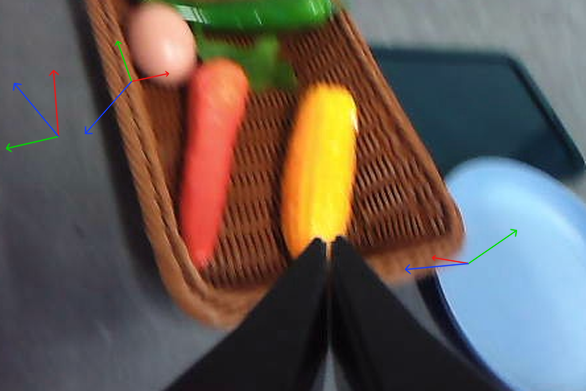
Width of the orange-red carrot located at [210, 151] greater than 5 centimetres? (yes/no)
no
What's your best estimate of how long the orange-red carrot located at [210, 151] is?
13.8 centimetres
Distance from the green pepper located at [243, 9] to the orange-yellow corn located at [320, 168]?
14.9 centimetres
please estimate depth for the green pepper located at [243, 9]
45.5 centimetres
